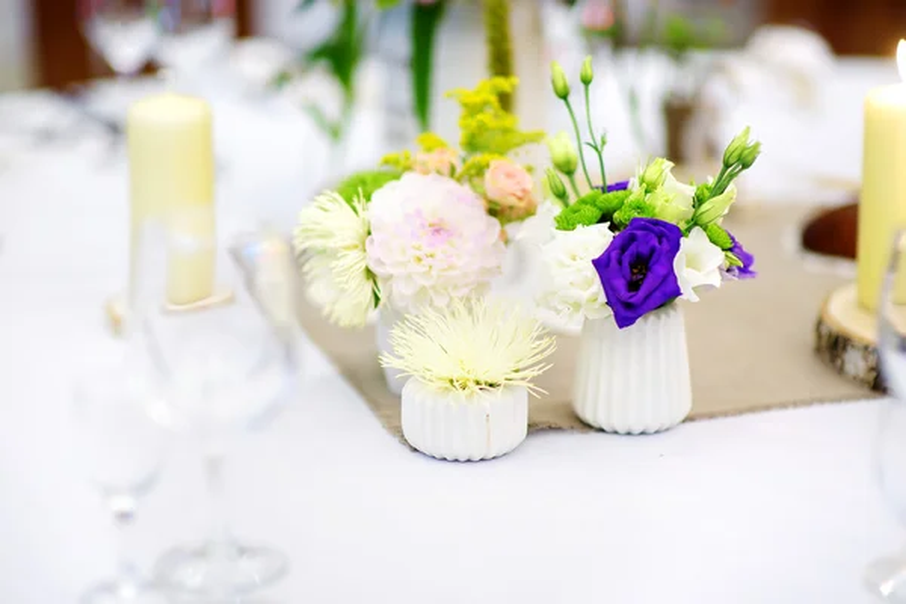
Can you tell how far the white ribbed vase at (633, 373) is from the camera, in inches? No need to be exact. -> 41 inches.
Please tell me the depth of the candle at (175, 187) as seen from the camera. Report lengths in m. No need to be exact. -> 1.22 meters.
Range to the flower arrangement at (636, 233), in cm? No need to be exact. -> 100 centimeters.
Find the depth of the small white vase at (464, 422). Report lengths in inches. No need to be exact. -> 41 inches.
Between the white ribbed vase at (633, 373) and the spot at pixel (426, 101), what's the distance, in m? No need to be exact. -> 0.60 meters.
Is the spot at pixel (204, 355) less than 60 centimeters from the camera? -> No.
